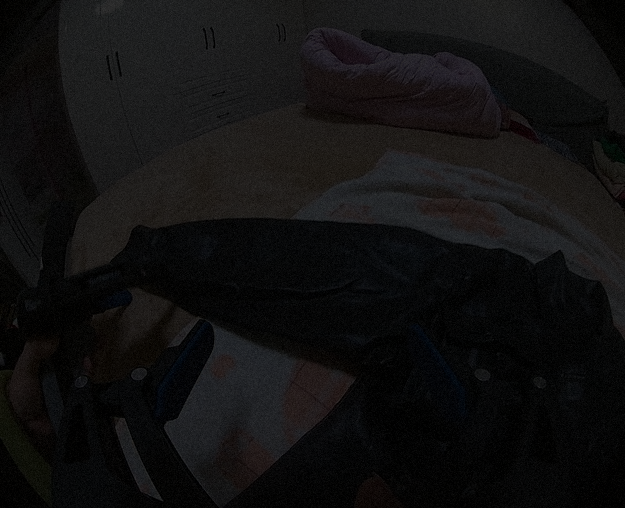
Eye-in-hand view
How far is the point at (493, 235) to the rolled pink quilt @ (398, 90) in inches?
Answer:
24
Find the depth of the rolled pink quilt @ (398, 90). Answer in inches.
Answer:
24
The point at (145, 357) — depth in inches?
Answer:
7
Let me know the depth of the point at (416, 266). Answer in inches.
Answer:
9
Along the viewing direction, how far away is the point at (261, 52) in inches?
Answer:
58
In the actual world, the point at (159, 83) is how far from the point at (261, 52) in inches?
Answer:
37
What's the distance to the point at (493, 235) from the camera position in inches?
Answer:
11
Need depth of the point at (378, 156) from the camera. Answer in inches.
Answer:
20
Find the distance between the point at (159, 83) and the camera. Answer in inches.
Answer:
41
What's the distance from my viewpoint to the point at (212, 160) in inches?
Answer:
23
